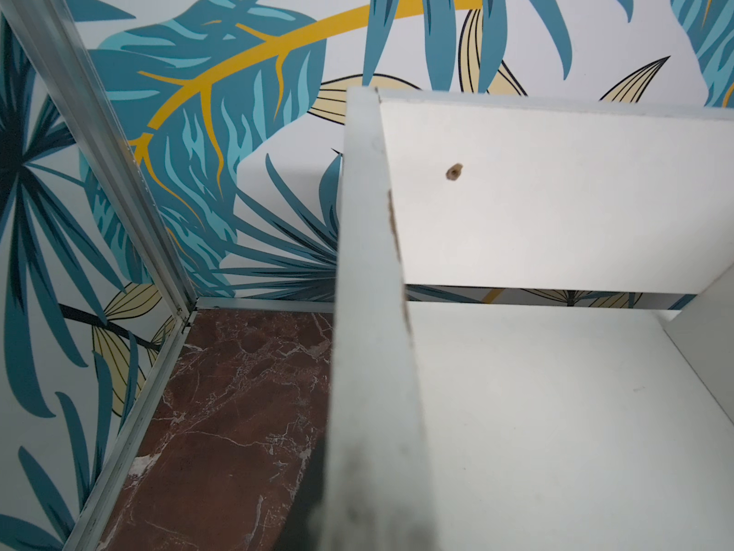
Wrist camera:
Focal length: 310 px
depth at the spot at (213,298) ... 20 in
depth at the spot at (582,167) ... 5 in
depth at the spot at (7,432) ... 10 in
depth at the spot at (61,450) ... 12 in
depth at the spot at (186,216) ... 16 in
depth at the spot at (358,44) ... 12 in
